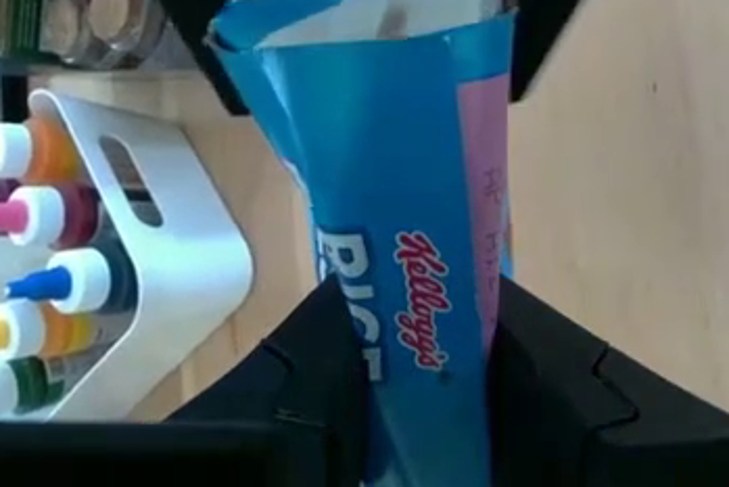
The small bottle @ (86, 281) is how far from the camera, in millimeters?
About 288 millimeters
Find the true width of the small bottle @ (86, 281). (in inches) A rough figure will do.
About 1 inch
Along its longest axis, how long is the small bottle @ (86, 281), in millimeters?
About 45 millimeters
